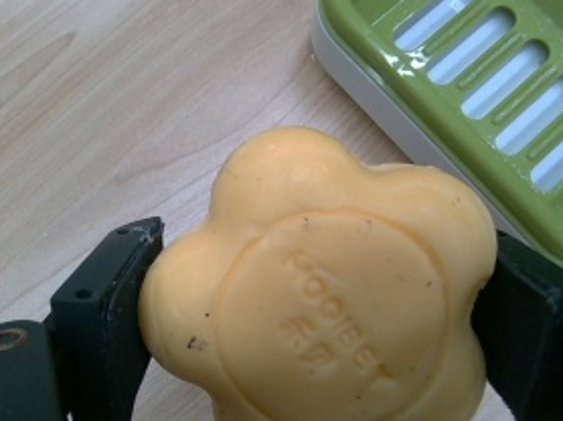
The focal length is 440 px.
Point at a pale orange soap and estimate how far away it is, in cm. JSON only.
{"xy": [308, 298], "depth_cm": 6.5}
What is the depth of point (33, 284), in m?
0.16
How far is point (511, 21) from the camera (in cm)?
15.5
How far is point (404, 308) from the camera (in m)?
0.07
